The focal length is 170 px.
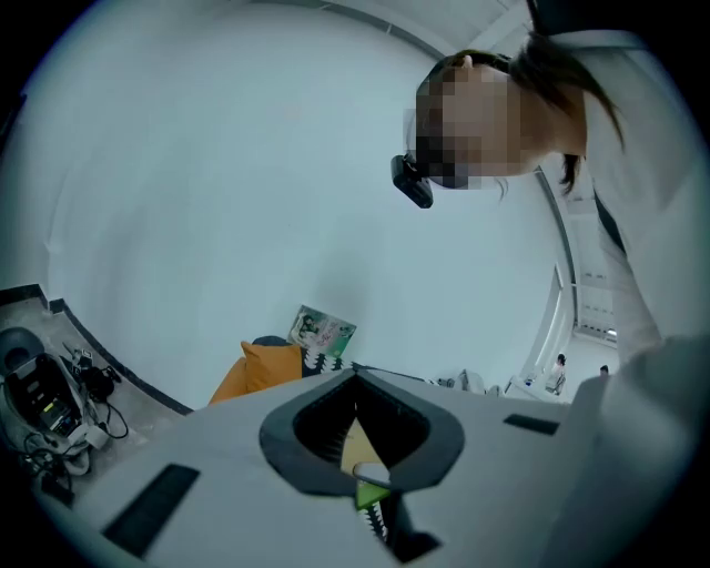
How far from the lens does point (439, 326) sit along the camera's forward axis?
0.75m

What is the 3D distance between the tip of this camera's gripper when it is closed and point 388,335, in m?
0.60

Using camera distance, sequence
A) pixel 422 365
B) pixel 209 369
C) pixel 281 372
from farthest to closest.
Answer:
pixel 422 365
pixel 209 369
pixel 281 372

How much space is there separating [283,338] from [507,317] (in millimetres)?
1417

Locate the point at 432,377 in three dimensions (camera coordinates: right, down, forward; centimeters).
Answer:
(41.2, 50.1, 78.8)

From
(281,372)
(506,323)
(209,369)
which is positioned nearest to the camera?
(281,372)

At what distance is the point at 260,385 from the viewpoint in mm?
353

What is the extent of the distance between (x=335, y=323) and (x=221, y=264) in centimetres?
44.7

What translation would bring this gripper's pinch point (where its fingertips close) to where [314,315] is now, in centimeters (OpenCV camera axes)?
(-15.1, 5.3, 45.4)

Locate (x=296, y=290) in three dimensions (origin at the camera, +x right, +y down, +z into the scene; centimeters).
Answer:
(-20.1, 1.7, 55.2)

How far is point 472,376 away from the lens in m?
0.75

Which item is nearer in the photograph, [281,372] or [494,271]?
[281,372]

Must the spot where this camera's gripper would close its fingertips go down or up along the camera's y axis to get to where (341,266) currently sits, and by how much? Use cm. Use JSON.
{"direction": "up", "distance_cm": 11.8}

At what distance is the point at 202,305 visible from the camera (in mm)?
461

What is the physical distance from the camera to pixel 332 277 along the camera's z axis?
581 millimetres

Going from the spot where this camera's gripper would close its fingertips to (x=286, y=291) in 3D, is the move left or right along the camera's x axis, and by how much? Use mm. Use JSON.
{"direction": "left", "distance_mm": 242}

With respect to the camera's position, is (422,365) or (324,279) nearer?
(324,279)

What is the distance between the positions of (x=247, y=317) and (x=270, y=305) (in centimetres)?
9.3

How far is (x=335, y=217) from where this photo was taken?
21.96 inches

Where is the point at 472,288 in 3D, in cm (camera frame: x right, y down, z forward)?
(62.0, 2.1, 78.7)

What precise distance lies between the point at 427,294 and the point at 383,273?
0.788ft

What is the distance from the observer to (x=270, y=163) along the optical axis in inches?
18.36

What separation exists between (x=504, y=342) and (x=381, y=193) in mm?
1362

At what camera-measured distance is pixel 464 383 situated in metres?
0.74

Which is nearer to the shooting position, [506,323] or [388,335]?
[388,335]

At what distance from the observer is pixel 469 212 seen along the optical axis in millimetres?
726

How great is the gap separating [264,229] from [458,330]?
1.00 meters
